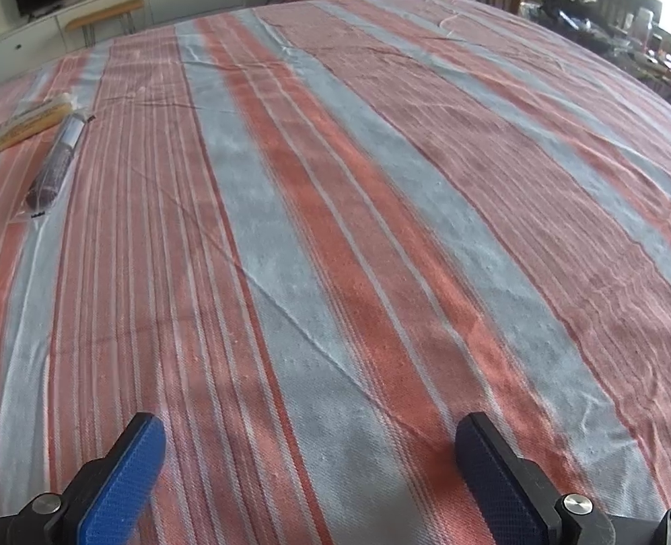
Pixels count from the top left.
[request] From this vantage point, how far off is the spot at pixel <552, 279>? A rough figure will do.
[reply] 161 mm
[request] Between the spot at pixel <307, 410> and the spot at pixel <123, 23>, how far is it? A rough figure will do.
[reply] 2857 mm
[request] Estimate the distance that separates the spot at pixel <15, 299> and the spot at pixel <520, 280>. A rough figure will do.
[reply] 225 mm
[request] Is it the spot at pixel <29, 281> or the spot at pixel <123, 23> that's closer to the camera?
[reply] The spot at pixel <29, 281>
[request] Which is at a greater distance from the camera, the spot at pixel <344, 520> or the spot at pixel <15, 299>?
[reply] The spot at pixel <15, 299>
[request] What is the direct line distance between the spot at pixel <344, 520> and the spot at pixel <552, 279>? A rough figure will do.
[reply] 127 mm
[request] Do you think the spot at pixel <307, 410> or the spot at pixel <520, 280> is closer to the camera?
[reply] The spot at pixel <307, 410>
